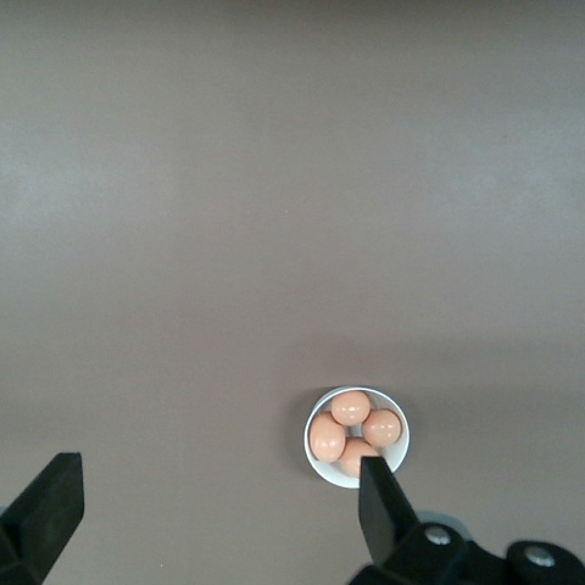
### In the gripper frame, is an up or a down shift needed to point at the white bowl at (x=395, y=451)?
down

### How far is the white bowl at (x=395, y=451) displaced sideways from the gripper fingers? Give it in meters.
0.174 m to the right

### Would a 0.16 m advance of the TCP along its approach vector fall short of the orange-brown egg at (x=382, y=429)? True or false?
true

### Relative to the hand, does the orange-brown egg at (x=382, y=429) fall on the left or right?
right

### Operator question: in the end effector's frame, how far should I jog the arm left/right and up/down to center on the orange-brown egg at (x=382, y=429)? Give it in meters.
0.155 m to the right and 0.134 m down

